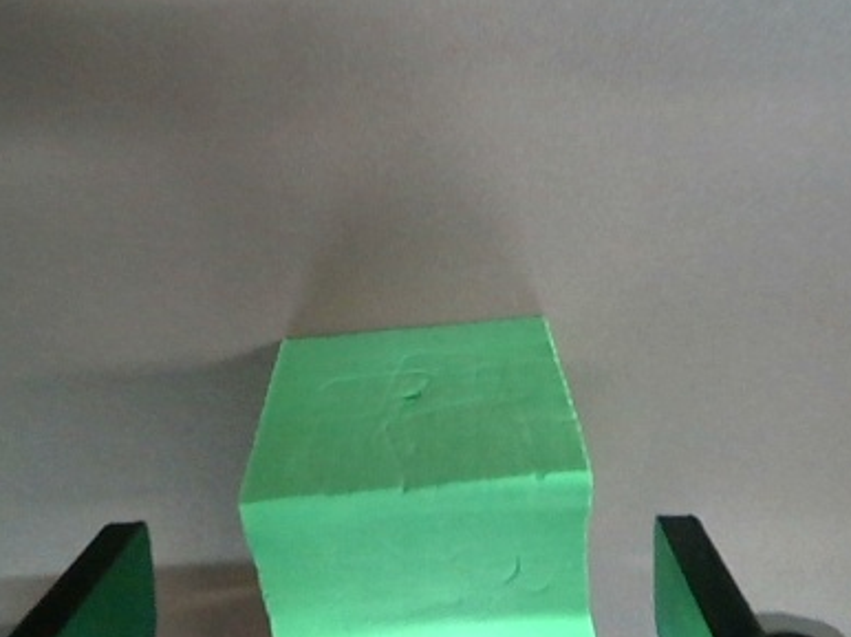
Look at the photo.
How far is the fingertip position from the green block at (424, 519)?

Approximately 0.9 inches.

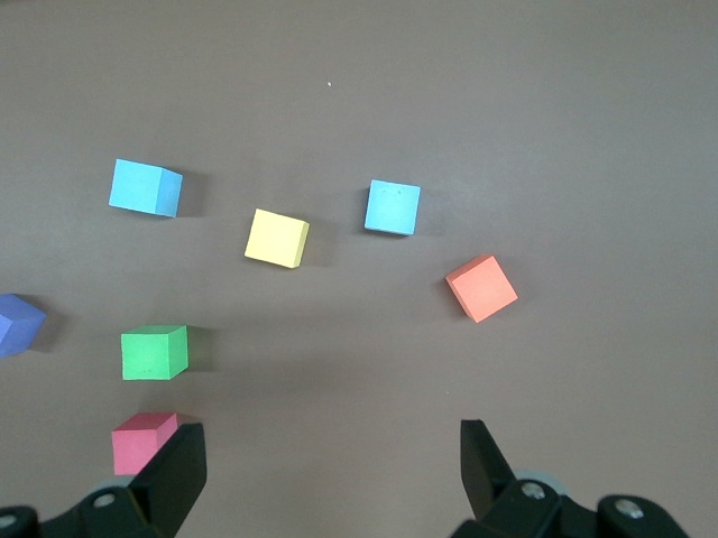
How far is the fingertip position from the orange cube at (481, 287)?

Approximately 16.0 inches.

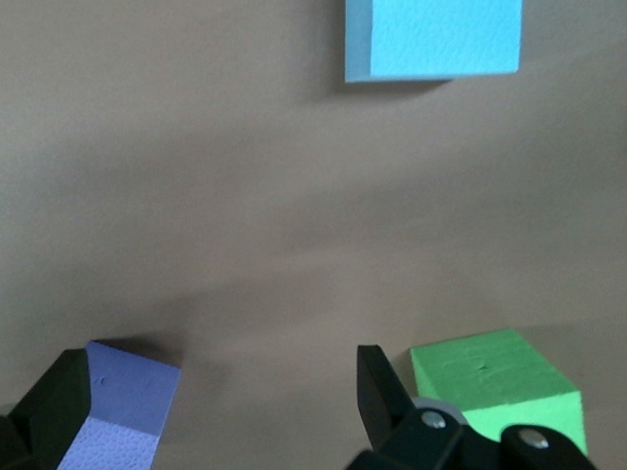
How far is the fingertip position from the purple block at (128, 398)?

Approximately 4.4 inches.

